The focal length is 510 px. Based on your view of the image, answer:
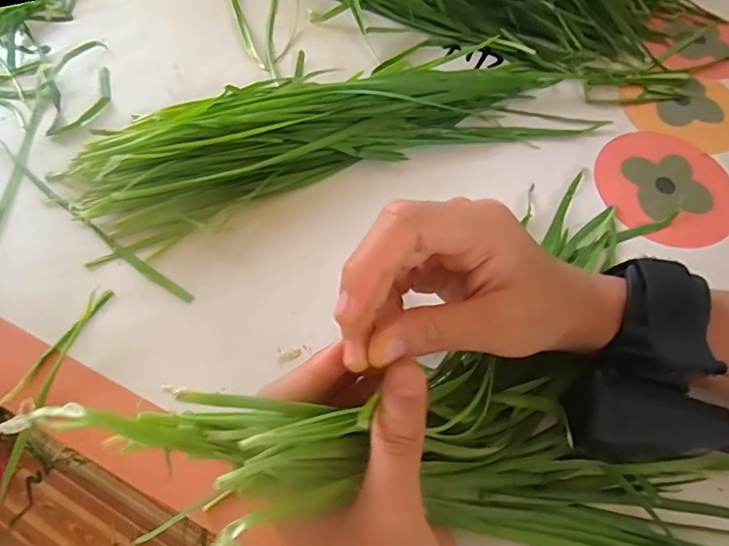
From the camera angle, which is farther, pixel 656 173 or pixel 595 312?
pixel 656 173

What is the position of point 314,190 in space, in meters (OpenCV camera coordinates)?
(-0.031, -0.051, 0.315)

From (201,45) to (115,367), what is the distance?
0.825ft

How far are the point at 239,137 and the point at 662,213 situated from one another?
27.5 centimetres

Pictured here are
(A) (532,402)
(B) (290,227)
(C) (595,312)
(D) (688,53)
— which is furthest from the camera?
(D) (688,53)

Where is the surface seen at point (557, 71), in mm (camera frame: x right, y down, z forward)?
(148, -155, 389)

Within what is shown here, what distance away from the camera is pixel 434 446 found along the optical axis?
20.9 centimetres

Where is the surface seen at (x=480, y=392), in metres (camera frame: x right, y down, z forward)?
(0.053, 0.055, 0.233)

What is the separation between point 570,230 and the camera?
317 millimetres

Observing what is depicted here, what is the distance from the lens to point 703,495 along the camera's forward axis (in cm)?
24.6

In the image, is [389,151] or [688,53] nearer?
[389,151]

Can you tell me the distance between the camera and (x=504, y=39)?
39.2 cm

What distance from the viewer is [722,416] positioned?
233mm

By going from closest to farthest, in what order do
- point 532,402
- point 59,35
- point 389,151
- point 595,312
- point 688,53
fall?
point 595,312
point 532,402
point 389,151
point 59,35
point 688,53

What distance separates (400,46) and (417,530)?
13.60 inches

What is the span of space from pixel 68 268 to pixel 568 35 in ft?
1.273

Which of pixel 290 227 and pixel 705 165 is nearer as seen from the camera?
pixel 290 227

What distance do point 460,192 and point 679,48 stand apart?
0.256 m

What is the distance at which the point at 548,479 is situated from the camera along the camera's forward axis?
0.237 metres

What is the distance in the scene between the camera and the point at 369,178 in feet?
1.059

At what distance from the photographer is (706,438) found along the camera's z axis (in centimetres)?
23.4

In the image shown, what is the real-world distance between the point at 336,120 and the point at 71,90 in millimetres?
187

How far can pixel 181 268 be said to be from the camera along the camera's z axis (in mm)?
286
